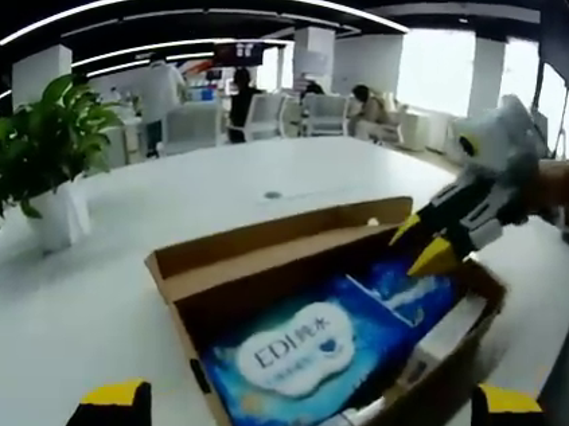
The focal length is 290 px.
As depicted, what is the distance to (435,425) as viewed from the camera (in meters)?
0.17

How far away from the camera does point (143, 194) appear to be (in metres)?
0.68

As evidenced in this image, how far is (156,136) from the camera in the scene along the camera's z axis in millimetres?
2475

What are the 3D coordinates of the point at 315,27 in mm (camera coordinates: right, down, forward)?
(515, -3869, 4949)

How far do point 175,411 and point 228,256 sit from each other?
22.3 centimetres

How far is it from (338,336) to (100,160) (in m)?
0.56

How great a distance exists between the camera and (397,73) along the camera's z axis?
463.5 cm

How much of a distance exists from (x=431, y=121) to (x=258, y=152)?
4.44 metres

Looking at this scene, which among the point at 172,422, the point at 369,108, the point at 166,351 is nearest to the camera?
the point at 172,422

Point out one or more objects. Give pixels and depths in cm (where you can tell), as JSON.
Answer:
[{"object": "white tabletop", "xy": [42, 320]}, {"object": "white label", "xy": [299, 362], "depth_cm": 21.3}, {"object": "potted plant", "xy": [34, 165]}]

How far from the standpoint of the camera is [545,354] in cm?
21.6

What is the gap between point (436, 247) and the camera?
0.756ft

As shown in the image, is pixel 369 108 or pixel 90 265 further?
pixel 369 108

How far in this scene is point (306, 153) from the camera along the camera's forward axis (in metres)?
1.00

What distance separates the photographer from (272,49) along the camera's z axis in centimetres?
589.1

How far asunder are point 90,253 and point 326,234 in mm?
426

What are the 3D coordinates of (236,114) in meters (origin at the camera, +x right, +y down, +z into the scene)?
(-0.481, -0.965, 2.646)

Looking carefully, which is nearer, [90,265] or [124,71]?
[90,265]
